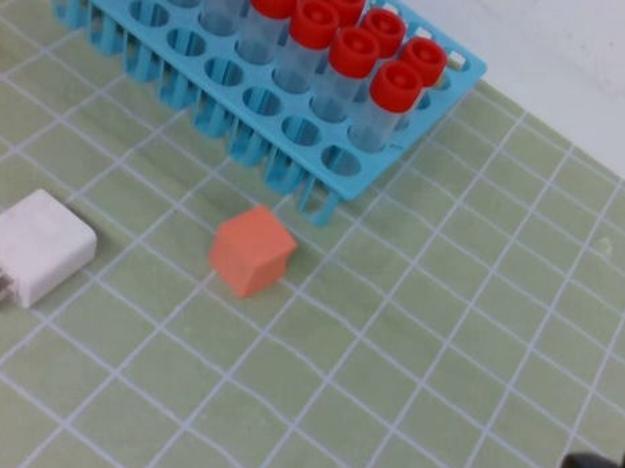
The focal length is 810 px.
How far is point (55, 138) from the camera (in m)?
0.496
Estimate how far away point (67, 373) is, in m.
0.420
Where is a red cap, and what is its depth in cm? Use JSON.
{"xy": [353, 58], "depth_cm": 47.3}
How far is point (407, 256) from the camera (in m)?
0.535
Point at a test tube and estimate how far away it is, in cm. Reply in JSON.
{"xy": [397, 85], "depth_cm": 48.7}
